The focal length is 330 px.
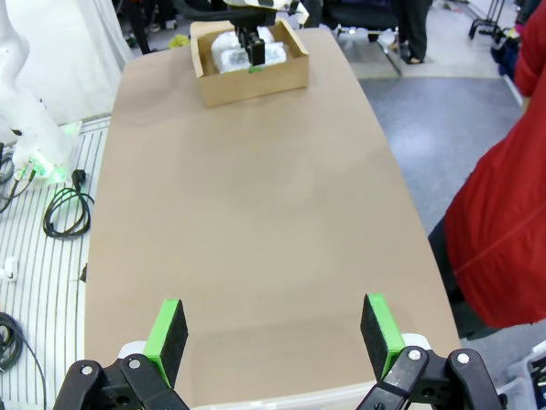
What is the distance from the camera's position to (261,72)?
668mm

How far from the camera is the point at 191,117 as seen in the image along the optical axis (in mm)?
702

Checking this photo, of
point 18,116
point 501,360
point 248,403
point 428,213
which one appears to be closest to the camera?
point 248,403

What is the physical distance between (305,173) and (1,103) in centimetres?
72.7

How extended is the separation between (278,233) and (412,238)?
22.9cm

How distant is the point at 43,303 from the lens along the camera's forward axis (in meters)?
0.625

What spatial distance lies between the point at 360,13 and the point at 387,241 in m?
1.902

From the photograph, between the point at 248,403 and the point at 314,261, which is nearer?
the point at 248,403

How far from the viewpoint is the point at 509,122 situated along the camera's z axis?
1934mm

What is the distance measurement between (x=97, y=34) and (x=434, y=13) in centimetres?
306.2

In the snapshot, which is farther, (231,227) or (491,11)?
(491,11)

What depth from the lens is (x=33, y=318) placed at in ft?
1.982

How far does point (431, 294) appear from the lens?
47.7cm

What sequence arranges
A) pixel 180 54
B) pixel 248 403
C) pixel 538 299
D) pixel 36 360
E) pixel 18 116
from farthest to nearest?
1. pixel 180 54
2. pixel 18 116
3. pixel 36 360
4. pixel 538 299
5. pixel 248 403

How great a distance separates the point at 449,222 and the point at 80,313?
32.64 inches

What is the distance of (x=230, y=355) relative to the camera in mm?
448

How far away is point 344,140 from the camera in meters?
0.645

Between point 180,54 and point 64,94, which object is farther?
point 64,94

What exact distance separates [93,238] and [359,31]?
105.17 inches

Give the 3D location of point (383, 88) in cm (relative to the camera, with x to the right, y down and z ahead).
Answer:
(74.4, -78.4, 207.4)

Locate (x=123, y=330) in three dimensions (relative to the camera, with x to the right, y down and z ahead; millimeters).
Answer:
(-239, 200, 470)

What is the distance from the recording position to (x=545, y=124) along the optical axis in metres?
0.357

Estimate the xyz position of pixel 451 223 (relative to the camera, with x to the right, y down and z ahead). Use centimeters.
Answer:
(38.4, 3.8, 64.9)
